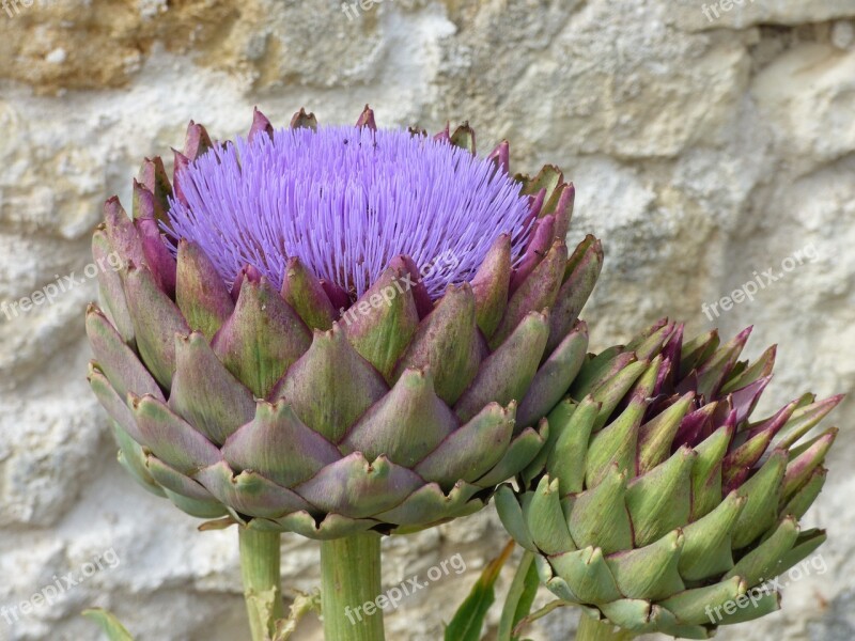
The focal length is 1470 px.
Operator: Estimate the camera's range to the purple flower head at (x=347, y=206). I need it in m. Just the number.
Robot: 0.380
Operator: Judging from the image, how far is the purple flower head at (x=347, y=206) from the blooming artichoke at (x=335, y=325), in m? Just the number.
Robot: 0.049
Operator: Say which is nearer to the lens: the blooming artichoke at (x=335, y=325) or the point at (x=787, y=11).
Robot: blooming artichoke at (x=335, y=325)
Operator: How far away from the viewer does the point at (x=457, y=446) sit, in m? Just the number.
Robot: 0.352
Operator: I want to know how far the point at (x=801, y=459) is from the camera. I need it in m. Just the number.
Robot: 0.372
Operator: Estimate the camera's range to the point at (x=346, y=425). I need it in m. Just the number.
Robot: 0.349
